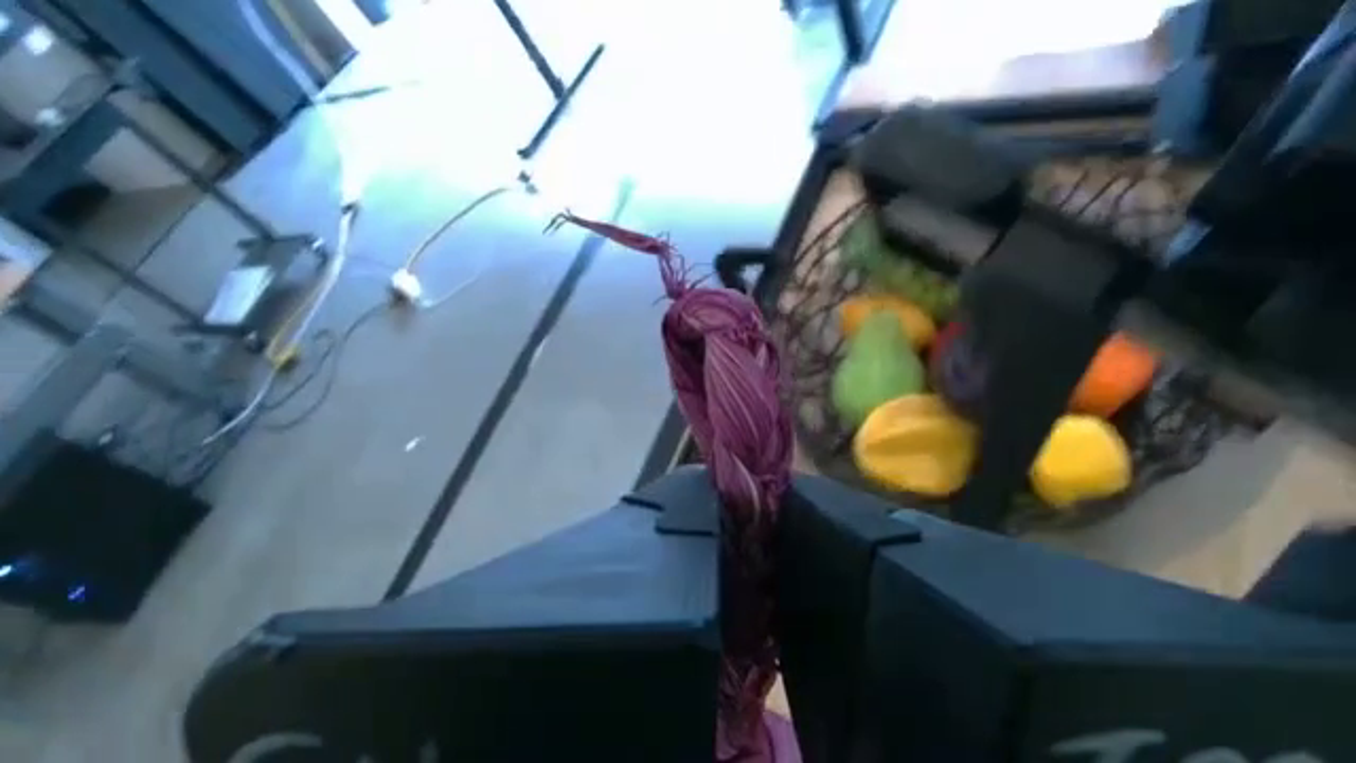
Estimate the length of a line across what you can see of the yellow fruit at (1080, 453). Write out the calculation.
Physical span ~ 5.2 cm
Endpoints: (1080, 416), (1080, 501)
Span in pixels = 501 - 416 = 85 px
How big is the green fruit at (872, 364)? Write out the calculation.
Physical span ~ 6.6 cm
Endpoints: (833, 387), (909, 345)
Span in pixels = sqrt((909 - 833)**2 + (387 - 345)**2) = 87 px
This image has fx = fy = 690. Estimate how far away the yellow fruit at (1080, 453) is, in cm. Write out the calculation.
Distance from the camera = focal length * physical span / span in pixels = 690 * 5.2 / 85 = 42.2 cm
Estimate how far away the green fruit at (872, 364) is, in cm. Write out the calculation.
Distance from the camera = focal length * physical span / span in pixels = 690 * 6.6 / 87 = 52.3 cm
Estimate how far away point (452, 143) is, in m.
3.342
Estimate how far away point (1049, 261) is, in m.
0.153
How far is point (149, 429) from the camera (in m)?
2.633
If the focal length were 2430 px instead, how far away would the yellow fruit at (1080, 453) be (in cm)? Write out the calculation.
Distance from the camera = focal length * physical span / span in pixels = 2430 * 5.2 / 85 = 148.7 cm
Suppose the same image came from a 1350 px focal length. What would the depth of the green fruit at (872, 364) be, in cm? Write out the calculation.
Distance from the camera = focal length * physical span / span in pixels = 1350 * 6.6 / 87 = 102.4 cm
